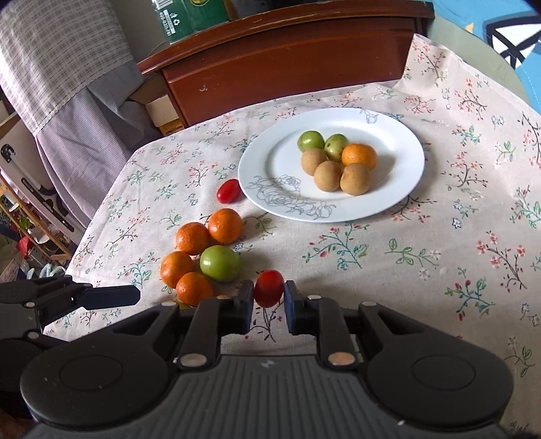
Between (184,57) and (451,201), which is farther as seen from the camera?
(184,57)

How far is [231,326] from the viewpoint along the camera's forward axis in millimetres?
94

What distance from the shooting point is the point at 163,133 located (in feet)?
1.960

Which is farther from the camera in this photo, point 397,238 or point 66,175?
point 66,175

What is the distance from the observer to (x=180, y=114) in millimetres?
428

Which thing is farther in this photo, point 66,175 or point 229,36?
point 66,175

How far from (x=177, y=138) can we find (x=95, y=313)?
0.336m

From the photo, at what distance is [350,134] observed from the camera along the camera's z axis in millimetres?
285

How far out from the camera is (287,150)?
0.297 metres

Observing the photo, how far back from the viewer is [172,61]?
12.87 inches

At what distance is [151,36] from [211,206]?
2.548ft

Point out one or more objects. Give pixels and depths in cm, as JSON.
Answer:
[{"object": "red cherry tomato", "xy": [269, 288], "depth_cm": 13.7}]

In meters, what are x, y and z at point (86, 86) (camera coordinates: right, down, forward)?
(-0.436, -0.341, 0.420)

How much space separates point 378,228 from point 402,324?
0.133 metres

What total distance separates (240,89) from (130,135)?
0.351 meters

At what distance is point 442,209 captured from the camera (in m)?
0.183

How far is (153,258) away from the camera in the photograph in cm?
24.9

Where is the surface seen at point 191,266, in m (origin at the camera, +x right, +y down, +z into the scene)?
(-0.064, 0.034, 0.206)
